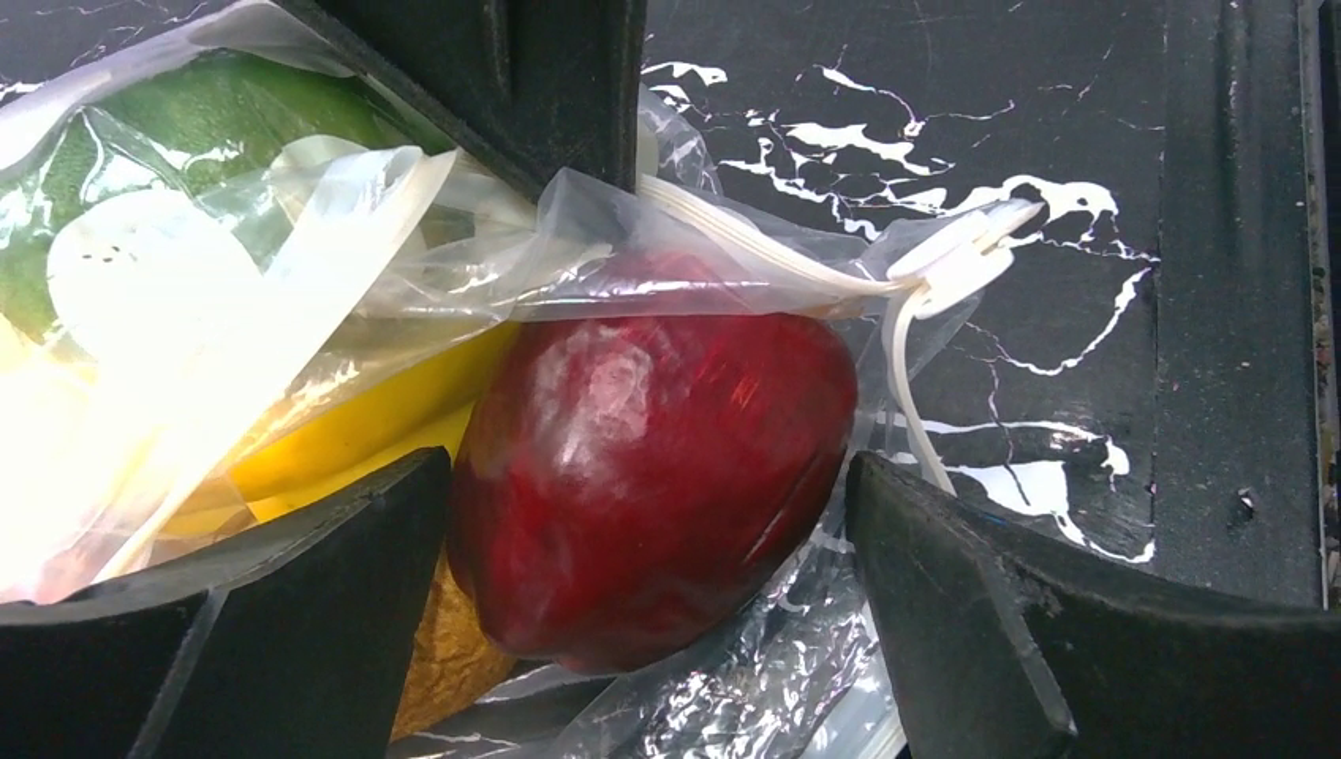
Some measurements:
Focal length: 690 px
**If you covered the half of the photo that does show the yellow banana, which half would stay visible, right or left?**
right

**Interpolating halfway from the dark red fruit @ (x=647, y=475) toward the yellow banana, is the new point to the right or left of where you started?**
left

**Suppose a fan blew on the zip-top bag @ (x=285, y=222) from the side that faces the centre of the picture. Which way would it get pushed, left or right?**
left

